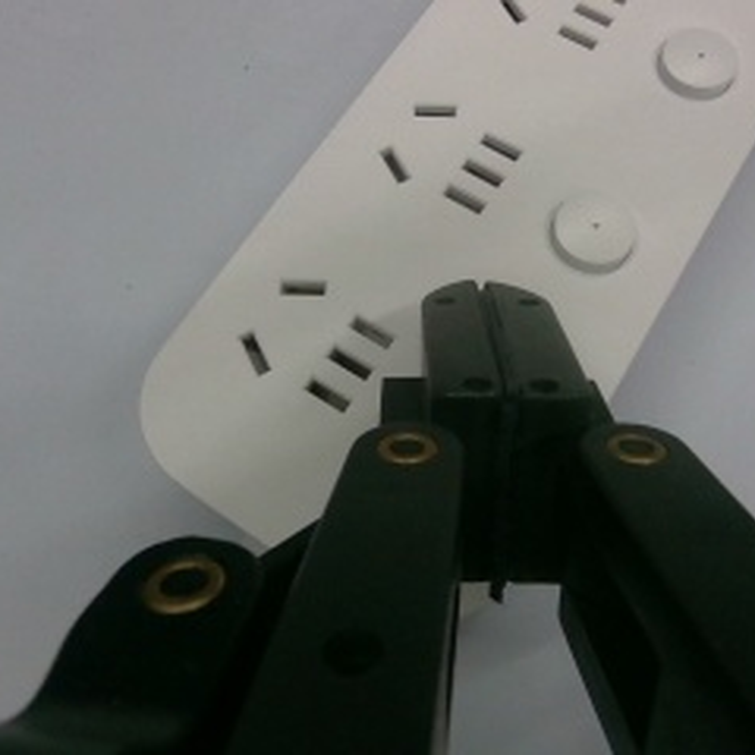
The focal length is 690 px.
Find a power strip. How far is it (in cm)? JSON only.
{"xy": [457, 237], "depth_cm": 11.8}
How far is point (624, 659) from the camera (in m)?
0.068
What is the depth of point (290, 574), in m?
0.070
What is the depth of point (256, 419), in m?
0.109
